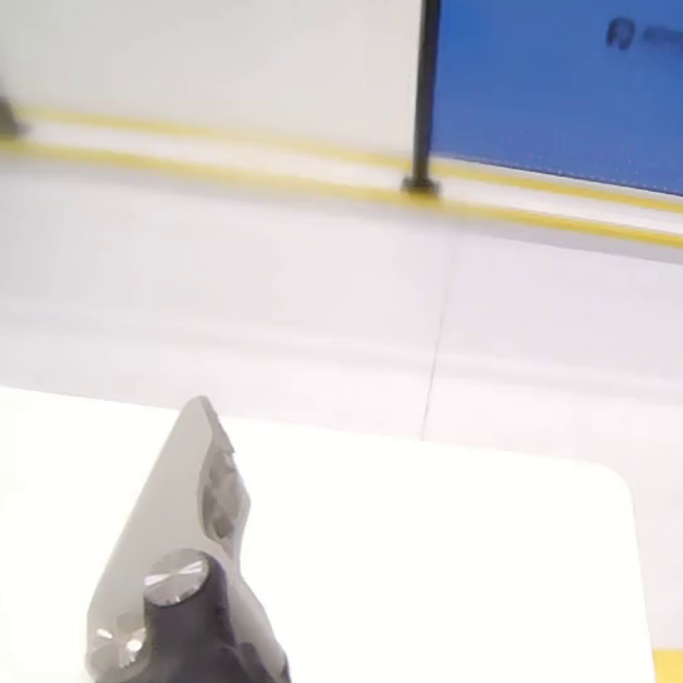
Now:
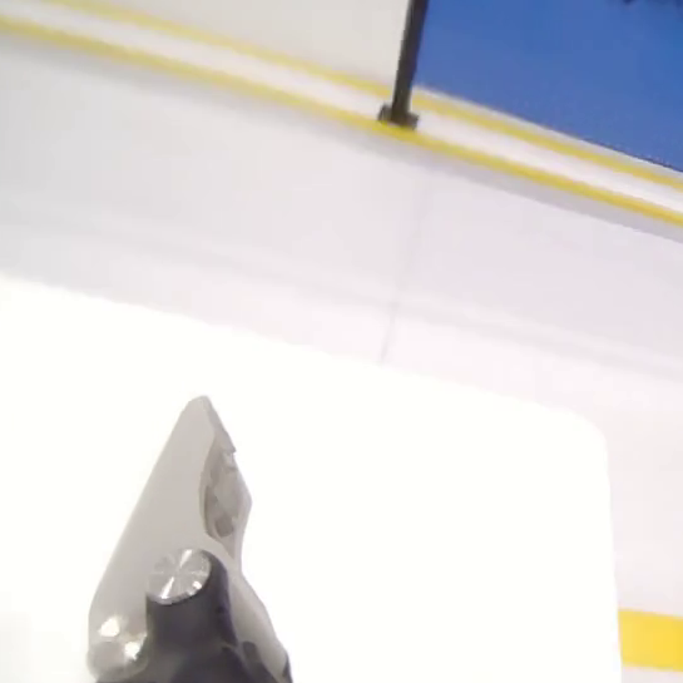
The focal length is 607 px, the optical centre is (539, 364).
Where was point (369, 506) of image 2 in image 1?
[400, 584]
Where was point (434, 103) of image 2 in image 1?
[453, 169]
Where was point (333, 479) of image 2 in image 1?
[365, 560]
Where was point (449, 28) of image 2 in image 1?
[458, 97]
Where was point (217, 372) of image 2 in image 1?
[252, 468]
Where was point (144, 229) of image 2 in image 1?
[194, 325]
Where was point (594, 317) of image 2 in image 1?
[630, 355]
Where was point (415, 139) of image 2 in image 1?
[439, 206]
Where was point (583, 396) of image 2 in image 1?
[627, 436]
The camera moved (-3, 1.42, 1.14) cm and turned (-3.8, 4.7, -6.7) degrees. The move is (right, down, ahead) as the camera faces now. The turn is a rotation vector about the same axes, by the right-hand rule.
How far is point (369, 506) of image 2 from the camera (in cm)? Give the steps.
In image 1: (400, 584)
Lens distortion: small
Without the rotation = (400, 584) rotated by (3.8, -4.7, 6.7) degrees = (327, 524)
Disparity in x = 327 - 369 = -42 px
Pixels from centre = 327 - 539 = -212 px
Depth = (focal length * move right - pixels from centre * move ahead) / disparity = (607 * (-3) - (-212) * 1.14) / (-42) = (-1821 - (-241.68)) / (-42) = -1579.32 / (-42) = 37.6 cm
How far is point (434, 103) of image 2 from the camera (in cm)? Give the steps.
In image 1: (453, 169)
Lens distortion: small
Without the rotation = (453, 169) rotated by (3.8, -4.7, 6.7) degrees = (426, 108)
Disparity in x = 426 - 434 = -8 px, too small to triangulate
Depth by eye ≈ 200.8 cm
